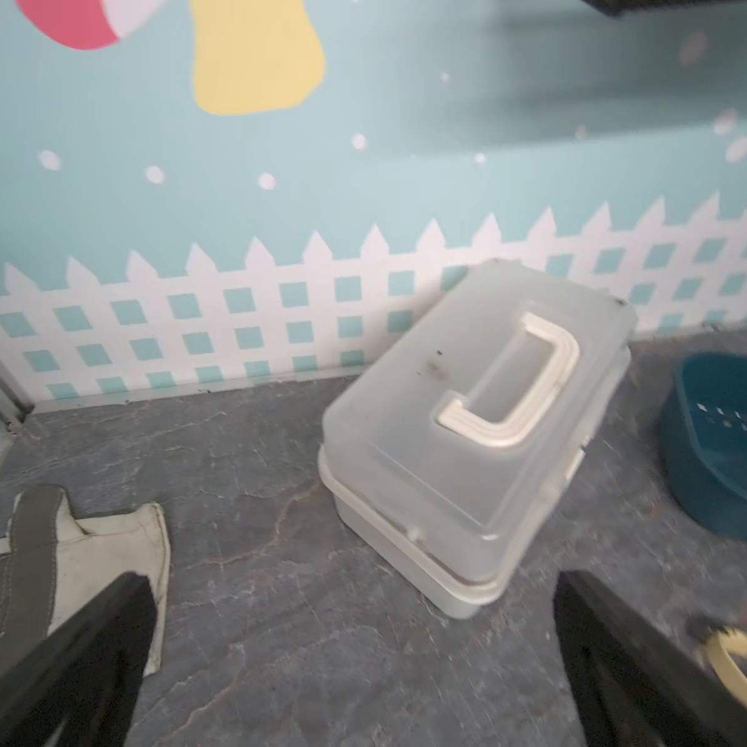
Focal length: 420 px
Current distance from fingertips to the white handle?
207mm
